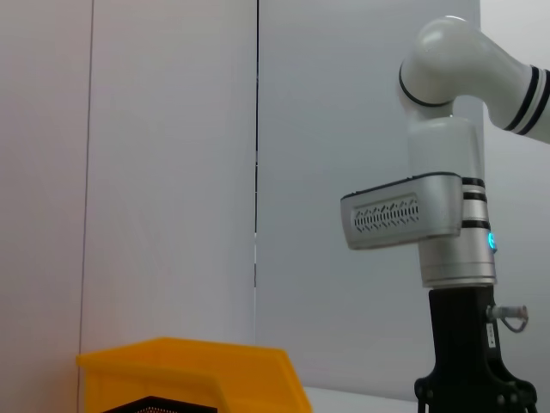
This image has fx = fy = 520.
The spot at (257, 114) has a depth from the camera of 1.004 meters.
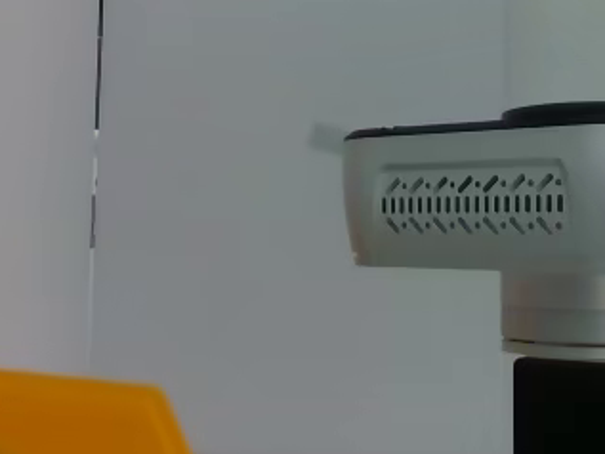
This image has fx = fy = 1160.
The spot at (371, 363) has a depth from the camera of 0.883 meters.
